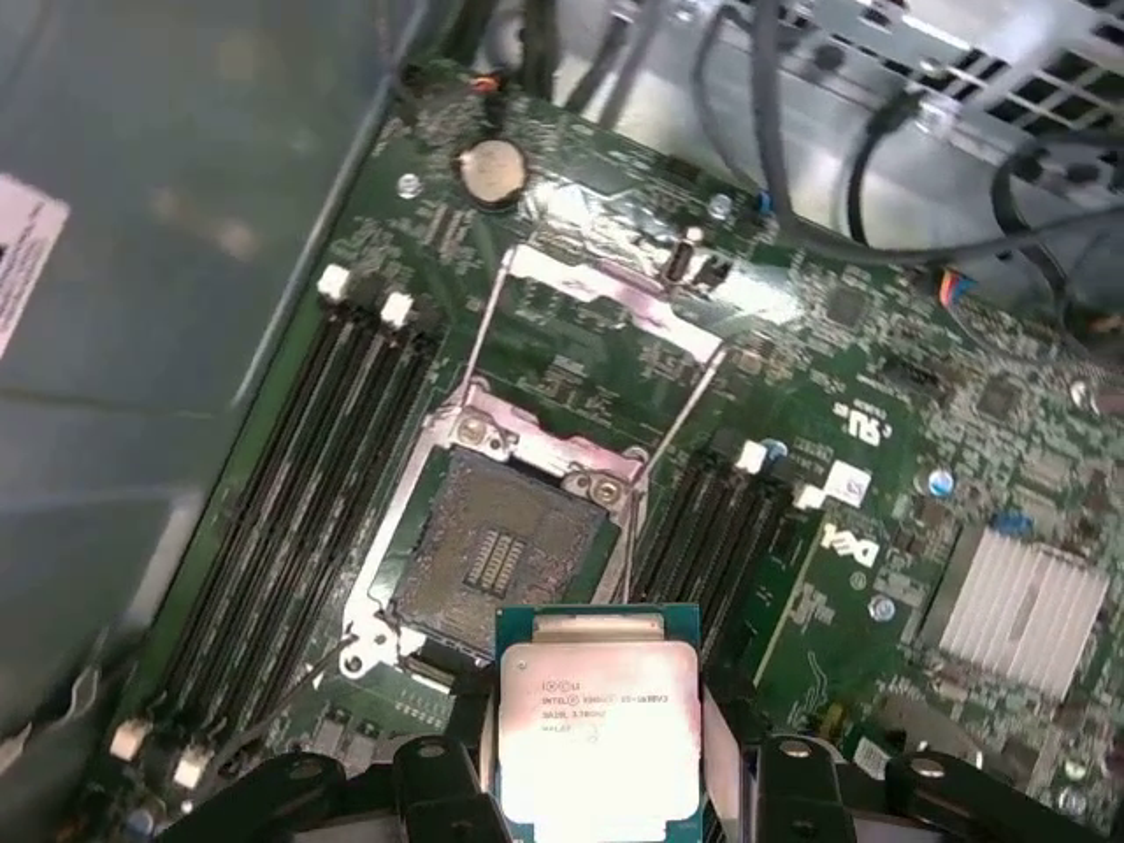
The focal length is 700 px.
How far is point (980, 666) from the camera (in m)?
0.22
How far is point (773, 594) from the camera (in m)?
0.20
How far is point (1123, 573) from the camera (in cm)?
22.9
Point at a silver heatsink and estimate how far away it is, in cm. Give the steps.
Pixel: (1015, 606)
Opposite edges: (943, 580), (1087, 636)
Apparent size = sqrt((1087 - 943)**2 + (636 - 580)**2) = 155 px
True size ~ 4.9 cm
Distance from the camera = focal length * true size / apparent size = 700 * 4.9 / 155 = 22.1 cm
